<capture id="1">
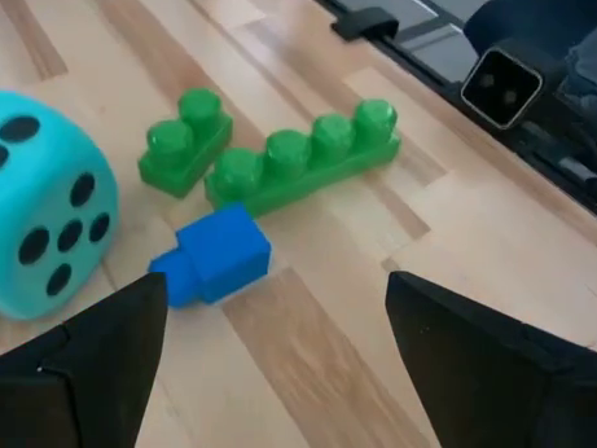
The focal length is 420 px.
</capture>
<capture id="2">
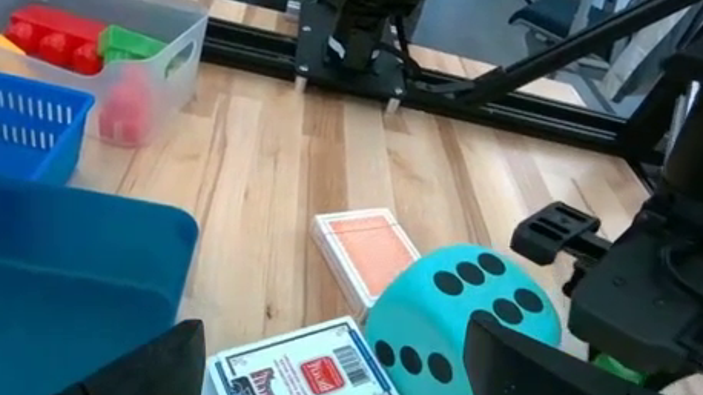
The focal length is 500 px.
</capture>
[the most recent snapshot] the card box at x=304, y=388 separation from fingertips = 17.8 cm
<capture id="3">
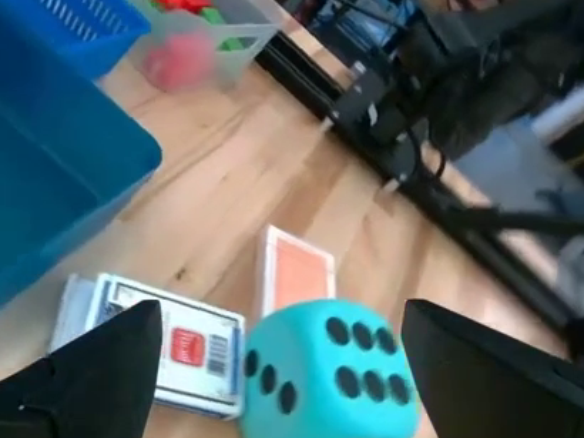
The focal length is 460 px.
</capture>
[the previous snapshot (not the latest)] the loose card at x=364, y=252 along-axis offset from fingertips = 25.0 cm
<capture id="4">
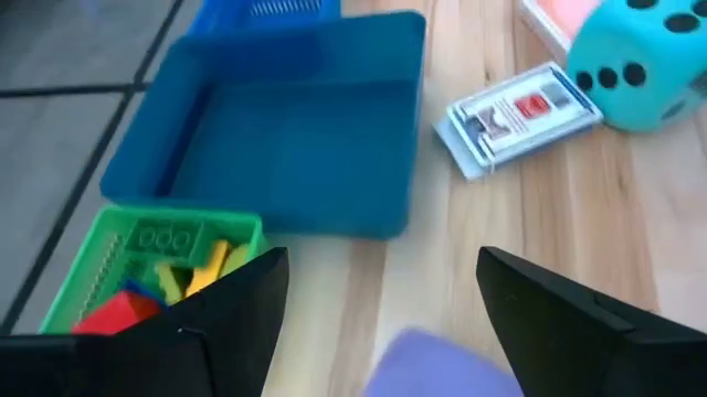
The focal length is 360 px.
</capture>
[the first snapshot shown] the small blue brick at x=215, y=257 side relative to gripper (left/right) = left
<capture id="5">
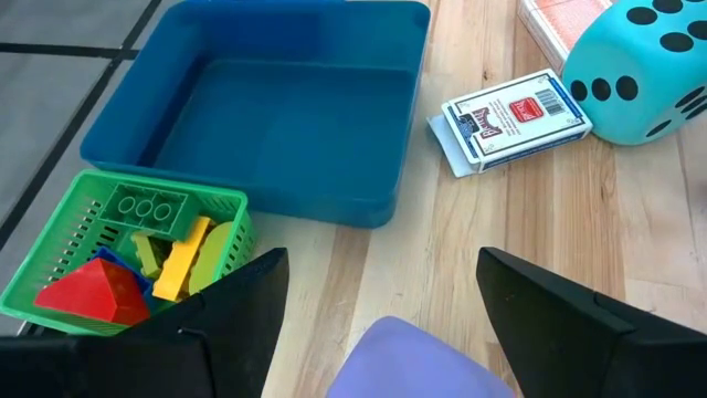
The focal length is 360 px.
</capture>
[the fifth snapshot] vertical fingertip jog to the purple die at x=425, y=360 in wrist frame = down: 6.8 cm
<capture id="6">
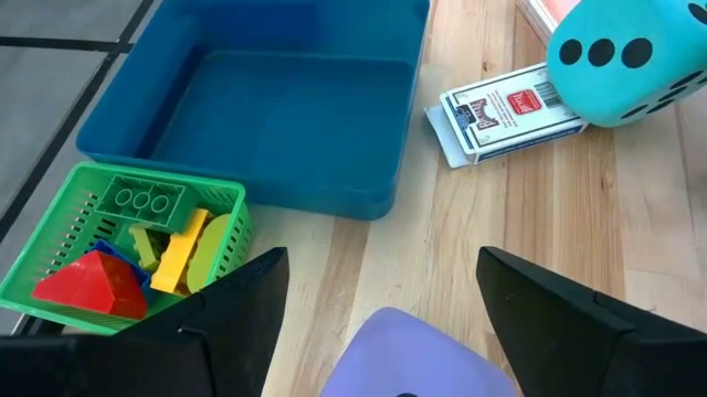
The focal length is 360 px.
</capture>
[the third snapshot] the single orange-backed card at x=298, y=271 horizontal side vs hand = right
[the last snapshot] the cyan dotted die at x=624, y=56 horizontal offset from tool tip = right: 15.4 cm
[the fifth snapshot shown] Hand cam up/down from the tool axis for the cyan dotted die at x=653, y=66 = up
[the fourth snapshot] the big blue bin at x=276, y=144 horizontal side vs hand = left
